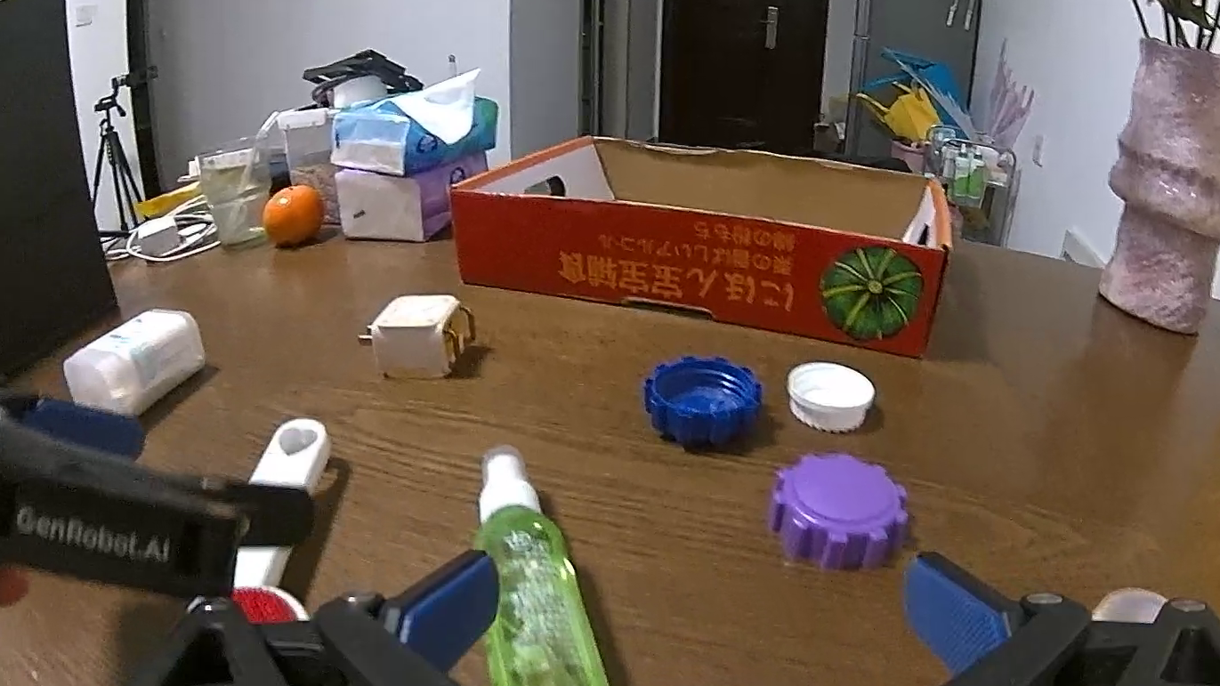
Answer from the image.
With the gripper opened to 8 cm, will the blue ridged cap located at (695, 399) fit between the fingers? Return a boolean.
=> true
